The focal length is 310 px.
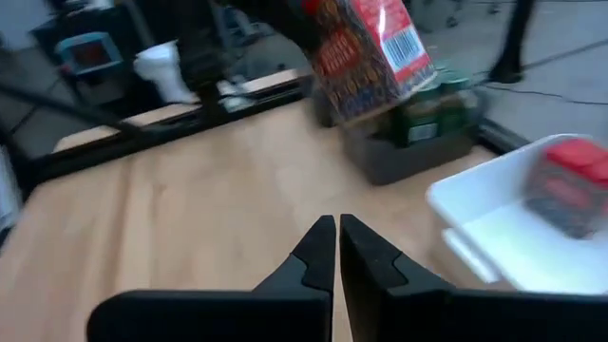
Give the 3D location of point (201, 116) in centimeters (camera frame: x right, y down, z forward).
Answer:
(-21.8, -11.7, 64.4)

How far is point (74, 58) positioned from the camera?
2184 mm

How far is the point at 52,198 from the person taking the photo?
54.2cm

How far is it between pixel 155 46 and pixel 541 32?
11.301 feet

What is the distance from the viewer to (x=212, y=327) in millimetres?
36

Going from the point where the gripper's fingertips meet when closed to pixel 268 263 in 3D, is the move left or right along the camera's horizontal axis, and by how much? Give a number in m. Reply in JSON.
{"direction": "left", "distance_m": 0.055}

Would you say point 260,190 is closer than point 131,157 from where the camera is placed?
Yes

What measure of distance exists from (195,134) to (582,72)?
281.3cm

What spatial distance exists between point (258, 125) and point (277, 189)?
0.206 metres

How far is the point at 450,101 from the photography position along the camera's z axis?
1.381ft

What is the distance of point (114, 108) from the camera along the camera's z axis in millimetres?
2575

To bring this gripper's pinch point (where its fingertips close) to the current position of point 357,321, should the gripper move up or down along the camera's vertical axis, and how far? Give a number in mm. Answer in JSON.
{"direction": "down", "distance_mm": 19}

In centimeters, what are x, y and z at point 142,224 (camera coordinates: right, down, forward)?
(-24.0, 7.7, 45.1)

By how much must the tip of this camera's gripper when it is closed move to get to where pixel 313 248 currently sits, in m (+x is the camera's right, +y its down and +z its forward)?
(-0.008, 0.000, -0.033)

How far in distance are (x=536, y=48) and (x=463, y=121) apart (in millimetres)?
2979

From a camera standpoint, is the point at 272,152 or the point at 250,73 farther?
the point at 250,73

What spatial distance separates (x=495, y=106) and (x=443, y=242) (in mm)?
2148

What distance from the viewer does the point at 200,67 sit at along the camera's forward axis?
556 millimetres

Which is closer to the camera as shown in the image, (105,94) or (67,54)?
(67,54)

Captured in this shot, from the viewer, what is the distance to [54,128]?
2.544 metres

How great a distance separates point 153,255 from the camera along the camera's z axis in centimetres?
40.3

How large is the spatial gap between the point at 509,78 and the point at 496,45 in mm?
785

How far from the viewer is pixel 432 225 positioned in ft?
1.035

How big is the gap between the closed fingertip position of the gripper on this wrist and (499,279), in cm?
20.5

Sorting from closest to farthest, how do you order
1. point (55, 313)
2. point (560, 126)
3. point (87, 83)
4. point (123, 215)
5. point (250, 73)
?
point (55, 313), point (123, 215), point (560, 126), point (87, 83), point (250, 73)

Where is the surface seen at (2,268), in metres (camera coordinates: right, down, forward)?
(-0.424, 0.134, 0.427)

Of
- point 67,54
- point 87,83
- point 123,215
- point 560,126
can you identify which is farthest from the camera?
point 87,83
